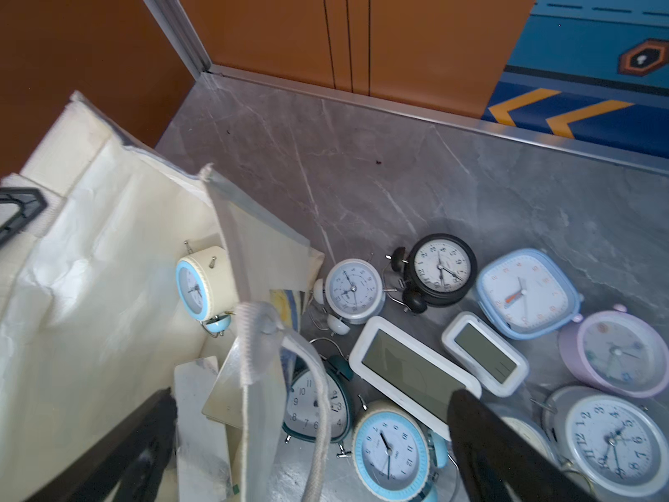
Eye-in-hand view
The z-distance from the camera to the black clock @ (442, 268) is 37.8 centimetres.
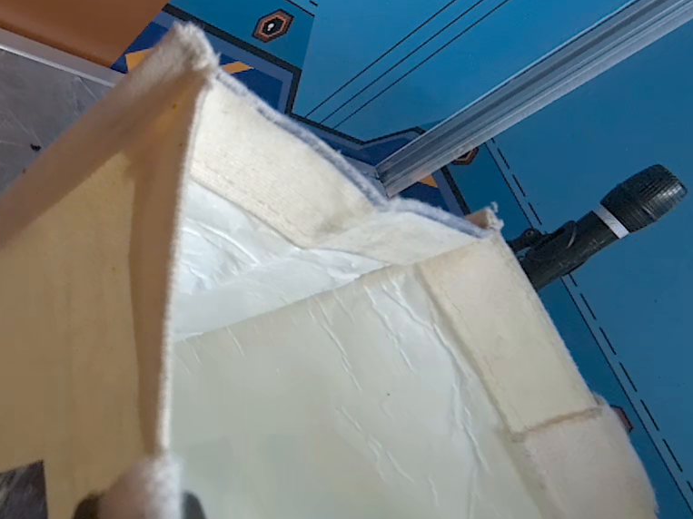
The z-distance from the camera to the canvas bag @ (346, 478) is 27.6 centimetres.
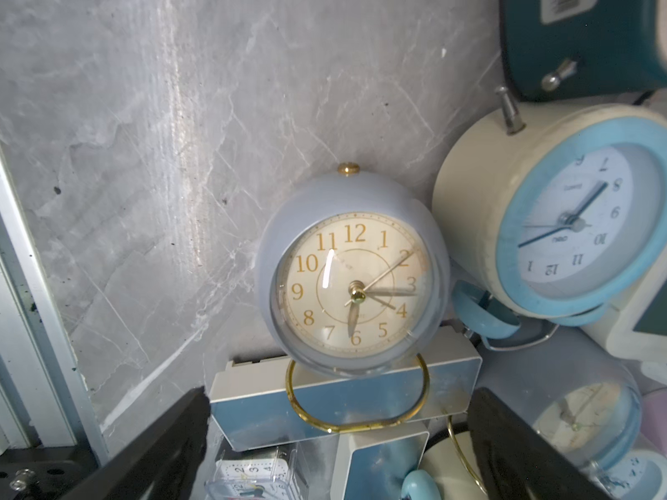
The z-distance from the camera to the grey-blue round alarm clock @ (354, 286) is 12.0 centimetres.
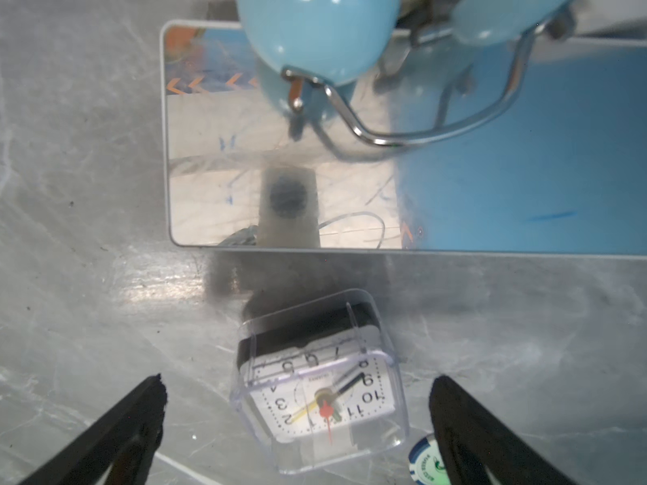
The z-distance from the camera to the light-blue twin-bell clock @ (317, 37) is 5.1 centimetres.
